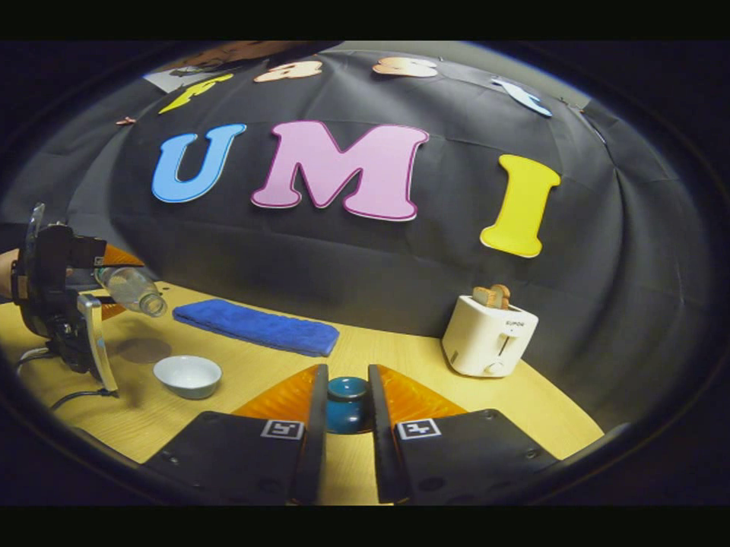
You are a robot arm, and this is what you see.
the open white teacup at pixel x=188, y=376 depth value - 18.9 centimeters
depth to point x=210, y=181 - 47.5 centimeters
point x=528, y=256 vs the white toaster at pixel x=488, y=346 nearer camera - the white toaster at pixel x=488, y=346
